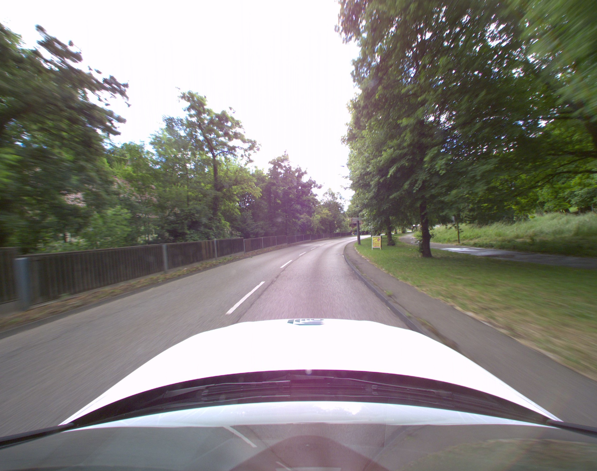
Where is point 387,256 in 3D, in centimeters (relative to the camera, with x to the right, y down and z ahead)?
(431, 112, 1129)

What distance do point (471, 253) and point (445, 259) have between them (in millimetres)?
4891

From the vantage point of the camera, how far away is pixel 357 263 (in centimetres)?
1068

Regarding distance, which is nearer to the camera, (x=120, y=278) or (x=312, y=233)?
(x=120, y=278)

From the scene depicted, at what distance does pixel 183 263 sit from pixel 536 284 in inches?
440

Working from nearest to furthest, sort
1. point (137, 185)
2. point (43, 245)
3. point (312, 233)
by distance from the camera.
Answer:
point (43, 245)
point (137, 185)
point (312, 233)

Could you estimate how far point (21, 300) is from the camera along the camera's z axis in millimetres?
4228

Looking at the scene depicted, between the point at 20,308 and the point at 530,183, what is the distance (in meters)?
23.9

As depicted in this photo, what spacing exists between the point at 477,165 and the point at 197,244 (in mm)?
11666

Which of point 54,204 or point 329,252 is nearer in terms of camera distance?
point 54,204

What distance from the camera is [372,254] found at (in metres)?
13.2

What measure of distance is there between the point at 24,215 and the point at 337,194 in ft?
175

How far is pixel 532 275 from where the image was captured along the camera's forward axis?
242 inches

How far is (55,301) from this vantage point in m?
4.73

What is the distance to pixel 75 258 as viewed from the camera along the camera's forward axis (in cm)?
526

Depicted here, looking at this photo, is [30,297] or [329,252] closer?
[30,297]

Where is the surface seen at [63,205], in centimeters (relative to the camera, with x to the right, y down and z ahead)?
(-752, -90, 701)

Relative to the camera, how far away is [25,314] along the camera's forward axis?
413 cm

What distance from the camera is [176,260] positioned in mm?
8921

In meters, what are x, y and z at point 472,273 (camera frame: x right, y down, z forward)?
(5.04, 1.14, 6.62)

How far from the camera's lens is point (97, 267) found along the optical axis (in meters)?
5.76

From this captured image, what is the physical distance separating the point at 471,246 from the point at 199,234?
19085mm

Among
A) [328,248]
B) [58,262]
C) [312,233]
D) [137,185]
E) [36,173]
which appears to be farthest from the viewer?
[312,233]
